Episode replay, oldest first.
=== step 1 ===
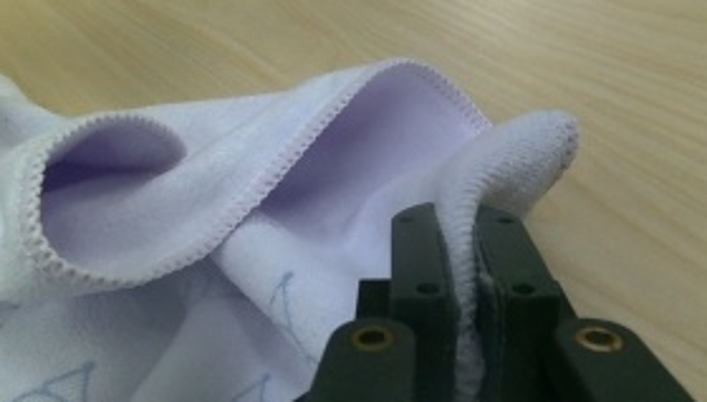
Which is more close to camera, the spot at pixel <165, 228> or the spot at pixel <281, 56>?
the spot at pixel <165, 228>

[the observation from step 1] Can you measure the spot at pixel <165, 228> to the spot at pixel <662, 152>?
16.1 cm

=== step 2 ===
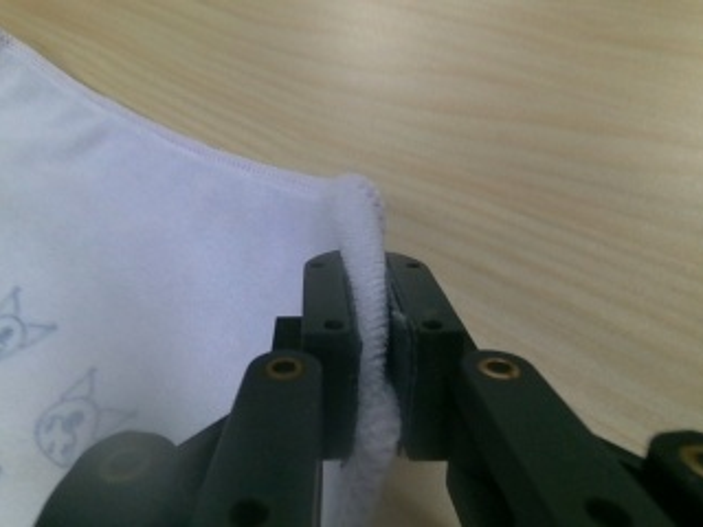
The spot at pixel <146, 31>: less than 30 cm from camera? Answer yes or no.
yes

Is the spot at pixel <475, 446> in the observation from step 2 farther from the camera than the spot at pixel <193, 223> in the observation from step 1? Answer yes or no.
no

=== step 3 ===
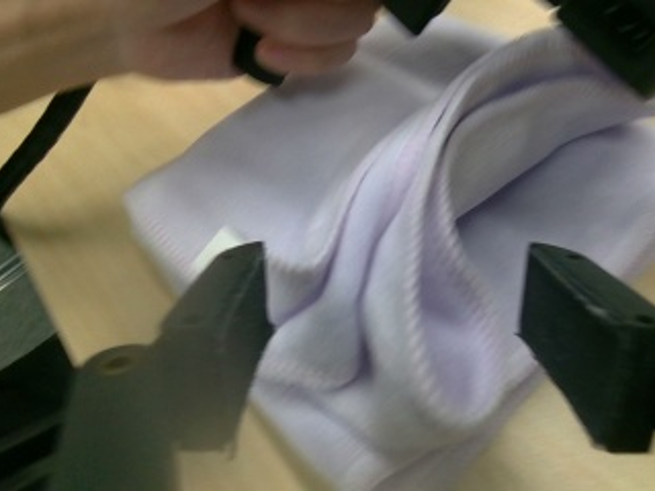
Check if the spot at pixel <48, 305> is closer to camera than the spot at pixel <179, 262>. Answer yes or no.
no

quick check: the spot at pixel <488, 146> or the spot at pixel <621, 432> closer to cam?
the spot at pixel <621, 432>

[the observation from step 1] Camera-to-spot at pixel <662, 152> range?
17.9 cm

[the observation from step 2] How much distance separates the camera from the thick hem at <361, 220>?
12.3 cm

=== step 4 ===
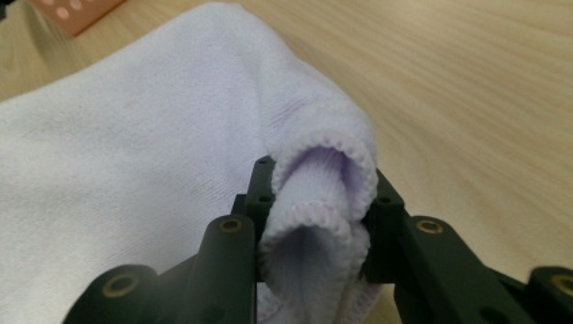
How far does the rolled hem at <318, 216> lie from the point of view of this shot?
6.7 cm

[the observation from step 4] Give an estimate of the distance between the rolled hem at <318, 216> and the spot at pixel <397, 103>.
11.3 cm

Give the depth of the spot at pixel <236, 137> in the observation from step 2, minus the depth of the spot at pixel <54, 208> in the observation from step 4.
5.4 cm

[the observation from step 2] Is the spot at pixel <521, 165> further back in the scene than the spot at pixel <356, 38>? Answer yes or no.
no

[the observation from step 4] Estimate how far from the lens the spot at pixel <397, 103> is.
15.7 cm

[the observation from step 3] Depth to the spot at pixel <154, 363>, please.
6.5 cm

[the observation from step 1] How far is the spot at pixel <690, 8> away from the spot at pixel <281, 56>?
17.3 cm

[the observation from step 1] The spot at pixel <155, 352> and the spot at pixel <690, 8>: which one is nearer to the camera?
the spot at pixel <155, 352>

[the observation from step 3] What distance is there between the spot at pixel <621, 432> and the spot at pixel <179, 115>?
29.3 cm

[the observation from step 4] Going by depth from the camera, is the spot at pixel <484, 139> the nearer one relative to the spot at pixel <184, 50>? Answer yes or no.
yes

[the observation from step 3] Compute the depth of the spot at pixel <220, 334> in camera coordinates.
6.8 cm

